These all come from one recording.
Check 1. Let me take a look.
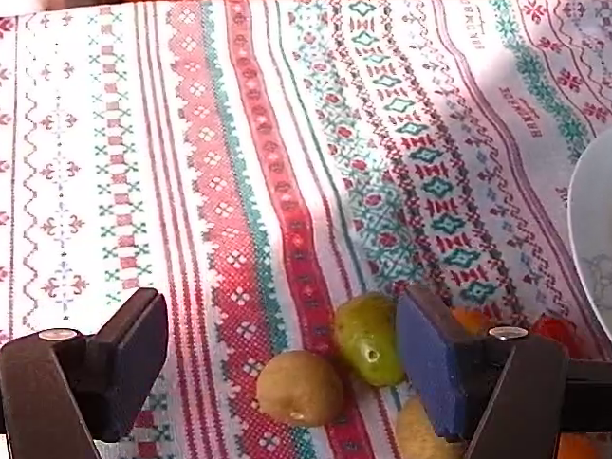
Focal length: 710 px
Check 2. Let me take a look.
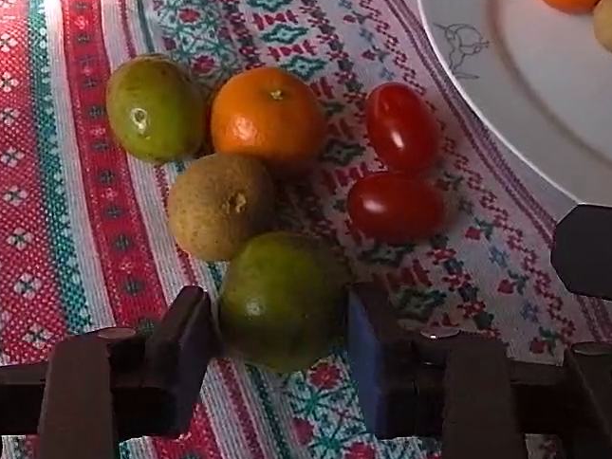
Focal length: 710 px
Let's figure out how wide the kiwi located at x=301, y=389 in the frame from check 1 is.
The estimated width of the kiwi located at x=301, y=389 in the frame from check 1 is 30 millimetres.

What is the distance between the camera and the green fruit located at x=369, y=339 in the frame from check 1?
The camera is separated from the green fruit located at x=369, y=339 in the frame from check 1 by 236 millimetres.

